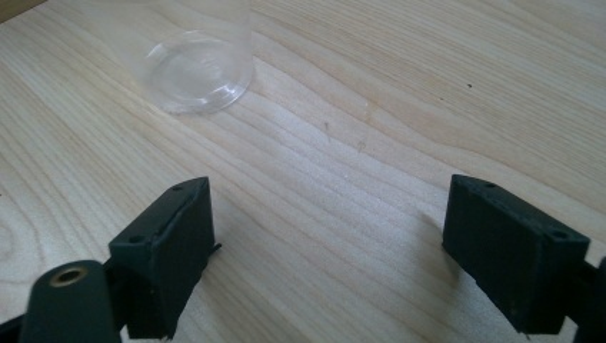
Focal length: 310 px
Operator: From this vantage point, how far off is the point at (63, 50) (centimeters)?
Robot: The z-distance from the camera to the point at (63, 50) is 14.7 centimeters.
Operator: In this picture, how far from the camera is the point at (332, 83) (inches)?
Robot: The depth of the point at (332, 83) is 5.4 inches.
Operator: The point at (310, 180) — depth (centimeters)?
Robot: The z-distance from the camera to the point at (310, 180) is 11.3 centimeters.
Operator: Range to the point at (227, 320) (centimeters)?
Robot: The point at (227, 320) sits 8.9 centimeters from the camera.
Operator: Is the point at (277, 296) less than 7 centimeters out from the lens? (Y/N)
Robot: N.
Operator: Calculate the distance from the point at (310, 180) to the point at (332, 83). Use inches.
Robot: The actual distance between the point at (310, 180) and the point at (332, 83) is close to 1.9 inches.
